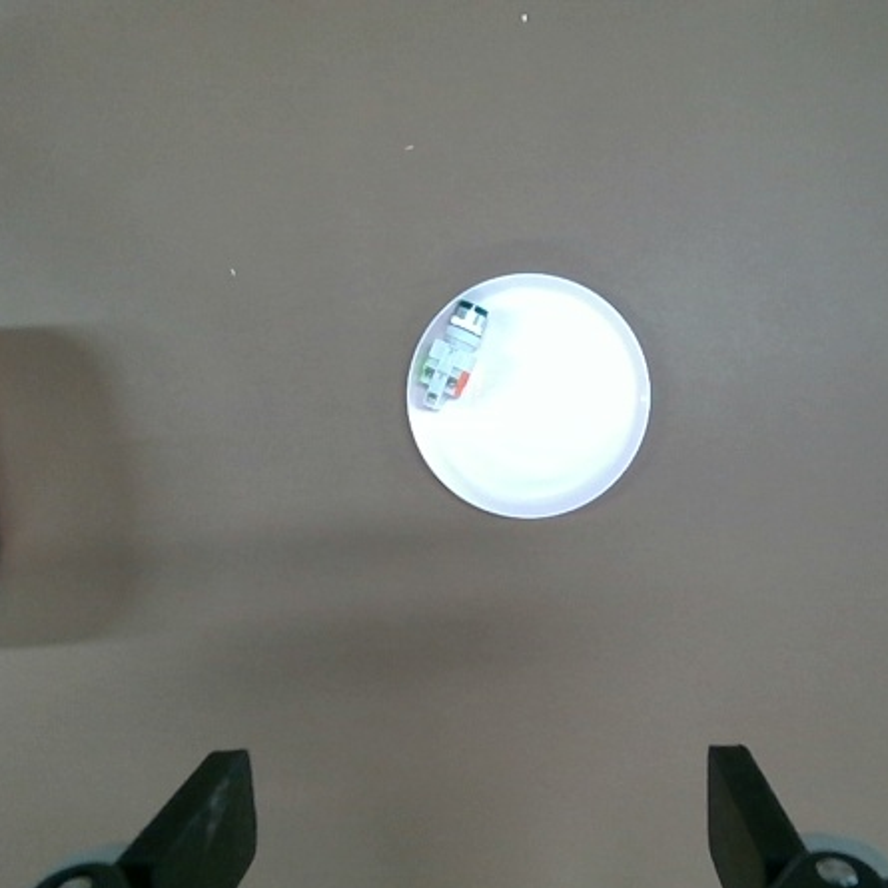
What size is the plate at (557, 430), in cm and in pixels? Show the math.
Real span ~ 18.5 cm
Edge pixels: (529, 274), (529, 517)
Apparent span = 517 - 274 = 243 px
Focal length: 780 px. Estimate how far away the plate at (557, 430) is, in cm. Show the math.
Depth = focal length * real span / apparent span = 780 * 18.5 / 243 = 59.4 cm
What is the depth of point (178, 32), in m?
0.583
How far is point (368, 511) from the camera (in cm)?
61.3
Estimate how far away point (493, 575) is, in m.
0.614
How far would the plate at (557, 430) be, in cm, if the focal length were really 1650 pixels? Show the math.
Depth = focal length * real span / apparent span = 1650 * 18.5 / 243 = 125.6 cm
